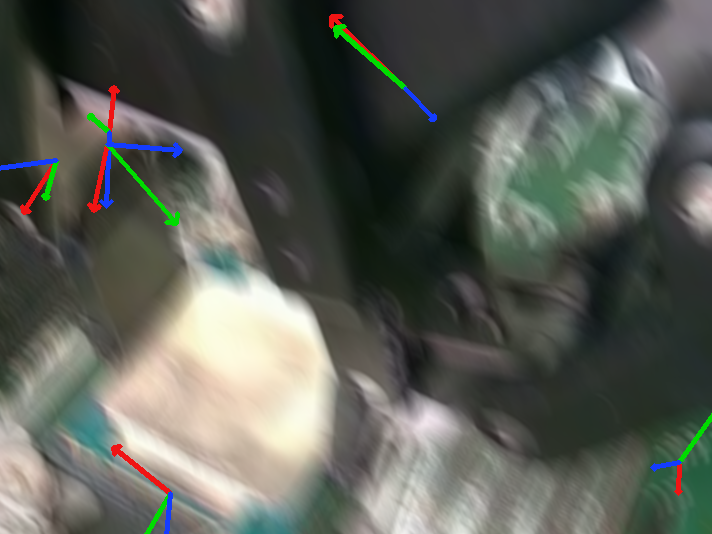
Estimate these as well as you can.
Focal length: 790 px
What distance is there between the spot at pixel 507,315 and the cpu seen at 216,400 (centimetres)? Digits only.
6.1
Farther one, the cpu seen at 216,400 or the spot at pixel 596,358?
cpu seen at 216,400
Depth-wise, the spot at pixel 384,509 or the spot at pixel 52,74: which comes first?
spot at pixel 52,74
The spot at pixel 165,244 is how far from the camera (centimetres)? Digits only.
14.5
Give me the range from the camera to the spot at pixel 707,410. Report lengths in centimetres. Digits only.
8.5
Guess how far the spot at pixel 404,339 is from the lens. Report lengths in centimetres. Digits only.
10.4
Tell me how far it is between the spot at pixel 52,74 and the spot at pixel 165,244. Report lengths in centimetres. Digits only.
5.9
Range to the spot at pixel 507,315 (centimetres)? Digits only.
10.4
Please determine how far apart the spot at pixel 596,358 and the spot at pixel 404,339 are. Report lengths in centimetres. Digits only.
2.6
